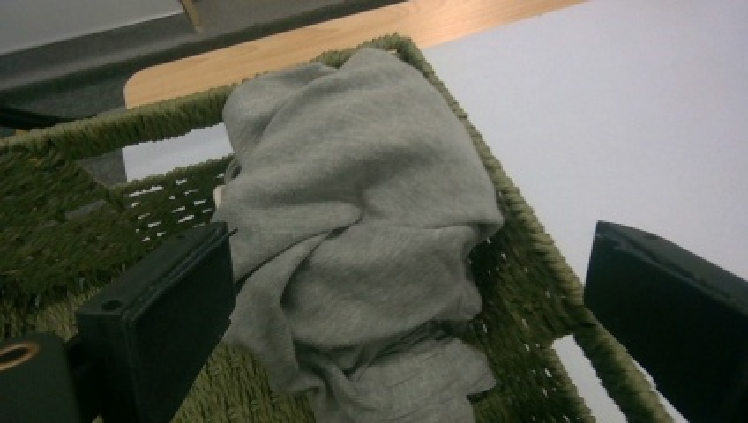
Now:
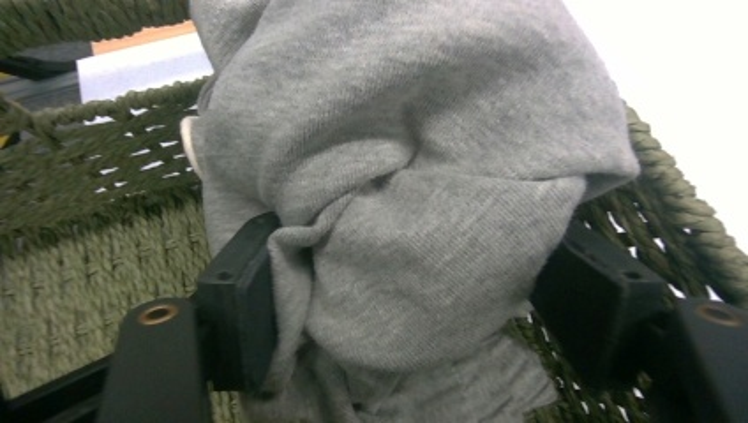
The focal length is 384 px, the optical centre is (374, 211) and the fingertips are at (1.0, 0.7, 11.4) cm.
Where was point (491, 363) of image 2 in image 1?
[443, 355]
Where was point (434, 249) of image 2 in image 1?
[376, 270]
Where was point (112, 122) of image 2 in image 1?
[162, 190]
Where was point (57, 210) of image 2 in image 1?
[112, 256]
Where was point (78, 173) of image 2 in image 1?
[133, 227]
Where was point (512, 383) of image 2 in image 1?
[459, 369]
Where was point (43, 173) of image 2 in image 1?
[108, 229]
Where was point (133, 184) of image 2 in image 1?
[170, 233]
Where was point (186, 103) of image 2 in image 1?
[215, 173]
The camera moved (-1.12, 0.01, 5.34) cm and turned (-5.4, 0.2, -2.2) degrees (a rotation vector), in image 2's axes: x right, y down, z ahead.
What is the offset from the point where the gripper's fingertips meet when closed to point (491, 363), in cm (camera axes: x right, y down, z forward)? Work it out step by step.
In image 1: (443, 355)
Lens distortion: small
Without the rotation = (443, 355) rotated by (5.4, -0.2, 2.2) degrees = (435, 317)
Shift in x = 435 - 491 = -56 px
Pixels from centre = 435 - 374 = 61 px
Depth = (focal length * move right - pixels from centre * move ahead) / shift = (384 * (-1.12) - 61 * 5.34) / (-56) = (-430.08 - 325.74) / (-56) = -755.82 / (-56) = 13.5 cm
Right of the camera = (x - centre x) * depth / focal length = (491 - 374) * 13.5 / 384 = 4.1 cm
Down from the camera = (y - centre y) * depth / focal length = (363 - 211) * 13.5 / 384 = 5.3 cm
Offset = (right, down, depth) - fingertips = (4.1, 5.3, 13.5) - (1.0, 0.7, 11.4) = (3.1, 4.6, 2.1) cm
Between the fingers? no
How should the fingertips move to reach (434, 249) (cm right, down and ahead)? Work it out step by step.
In image 1: (376, 270)
Lens distortion: small
Without the rotation = (376, 270) rotated by (5.4, -0.2, 2.2) degrees = (373, 233)
Shift in x = 373 - 434 = -61 px
Pixels from centre = 373 - 374 = -1 px
Depth = (focal length * move right - pixels from centre * move ahead) / shift = (384 * (-1.12) - (-1) * 5.34) / (-61) = (-430.08 - (-5.34)) / (-61) = -424.74 / (-61) = 7.0 cm
Right of the camera = (x - centre x) * depth / focal length = (434 - 374) * 7.0 / 384 = 1.1 cm
Down from the camera = (y - centre y) * depth / focal length = (249 - 211) * 7.0 / 384 = 0.7 cm
Offset = (right, down, depth) - fingertips = (1.1, 0.7, 7.0) - (1.0, 0.7, 11.4) = (0.1, 0.0, -4.4) cm
Between the fingers? maybe
